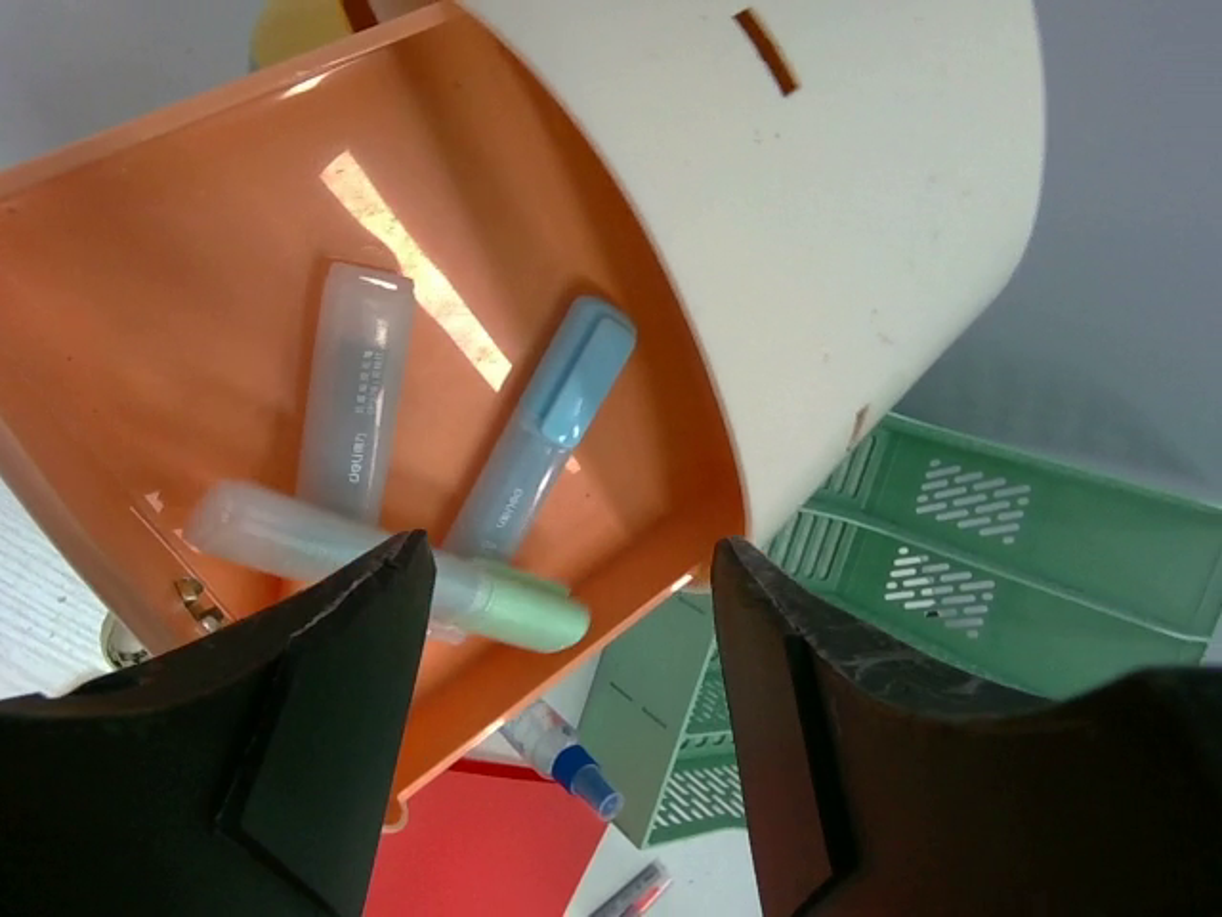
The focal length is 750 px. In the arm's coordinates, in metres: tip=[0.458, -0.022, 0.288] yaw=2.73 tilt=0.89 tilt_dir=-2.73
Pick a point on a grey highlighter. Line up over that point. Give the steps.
Grey highlighter: at (354, 392)
Spot straight below the gripper: (393, 463)
Offset right in the picture ≈ -0.012 m
Offset up in the picture ≈ 0.022 m
Picture right, in the arm's axes = (cos(yaw), sin(yaw)) = (cos(2.73), sin(2.73)) = (-0.916, 0.400)
Picture up, in the arm's axes = (-sin(yaw), cos(yaw)) = (-0.400, -0.916)
Move = offset right × picture right + offset up × picture up = -0.012 × (-0.916, 0.400) + 0.022 × (-0.400, -0.916) = (0.002, -0.025) m
Target = tip + move = (0.458, -0.022) + (0.002, -0.025) = (0.460, -0.047) m
Distance to move = √(0.002² + (-0.025)²) = 0.025 m
Lined up before moving (within 0.02 m)? 0.025 ≥ 0.02, so no
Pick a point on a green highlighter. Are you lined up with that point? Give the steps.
Green highlighter: at (506, 608)
Spot straight below the gripper: (393, 463)
Offset right in the picture ≈ 0.019 m
Offset up in the picture ≈ -0.040 m
Picture right, in the arm's axes = (cos(yaw), sin(yaw)) = (cos(2.73), sin(2.73)) = (-0.916, 0.400)
Picture up, in the arm's axes = (-sin(yaw), cos(yaw)) = (-0.400, -0.916)
Move = offset right × picture right + offset up × picture up = 0.019 × (-0.916, 0.400) + (-0.040) × (-0.400, -0.916) = (-0.001, 0.044) m
Target = tip + move = (0.458, -0.022) + (-0.001, 0.044) = (0.457, 0.022) m
Distance to move = √((-0.001)² + 0.044²) = 0.044 m
Lined up (within 0.02 m)? 0.044 ≥ 0.02, so no
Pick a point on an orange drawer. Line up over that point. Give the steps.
Orange drawer: at (170, 287)
Spot straight below the gripper: (393, 463)
Offset right in the picture ≈ -0.049 m
Offset up in the picture ≈ 0.050 m
Picture right, in the arm's axes = (cos(yaw), sin(yaw)) = (cos(2.73), sin(2.73)) = (-0.916, 0.400)
Picture up, in the arm's axes = (-sin(yaw), cos(yaw)) = (-0.400, -0.916)
Move = offset right × picture right + offset up × picture up = -0.049 × (-0.916, 0.400) + 0.050 × (-0.400, -0.916) = (0.025, -0.065) m
Target = tip + move = (0.458, -0.022) + (0.025, -0.065) = (0.483, -0.087) m
Distance to move = √(0.025² + (-0.065)²) = 0.070 m
Lined up before moving (within 0.02 m)? 0.070 ≥ 0.02, so no
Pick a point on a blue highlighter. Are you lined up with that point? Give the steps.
Blue highlighter: at (547, 430)
Spot straight below the gripper: (393, 463)
Offset right in the picture ≈ 0.045 m
Offset up in the picture ≈ 0.004 m
Picture right, in the arm's axes = (cos(yaw), sin(yaw)) = (cos(2.73), sin(2.73)) = (-0.916, 0.400)
Picture up, in the arm's axes = (-sin(yaw), cos(yaw)) = (-0.400, -0.916)
Move = offset right × picture right + offset up × picture up = 0.045 × (-0.916, 0.400) + 0.004 × (-0.400, -0.916) = (-0.043, 0.014) m
Target = tip + move = (0.458, -0.022) + (-0.043, 0.014) = (0.415, -0.008) m
Distance to move = √((-0.043)² + 0.014²) = 0.045 m
Lined up (within 0.02 m)? 0.045 ≥ 0.02, so no
